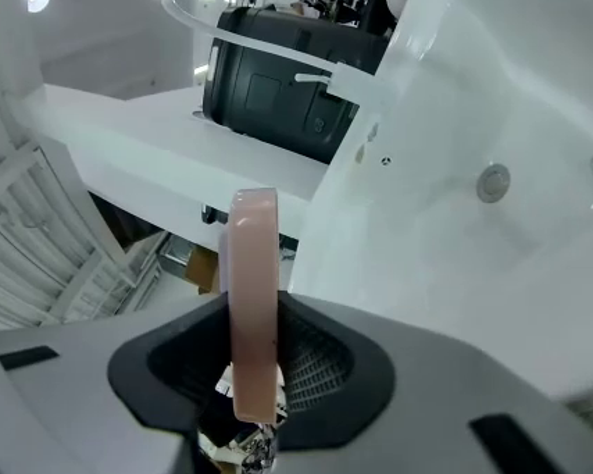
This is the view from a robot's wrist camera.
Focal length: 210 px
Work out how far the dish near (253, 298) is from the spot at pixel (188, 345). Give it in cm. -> 3.5 centimeters
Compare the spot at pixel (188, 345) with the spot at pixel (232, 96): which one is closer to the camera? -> the spot at pixel (188, 345)
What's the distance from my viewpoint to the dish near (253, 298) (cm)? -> 9.7 centimeters
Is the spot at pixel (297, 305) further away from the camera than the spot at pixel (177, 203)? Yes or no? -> no
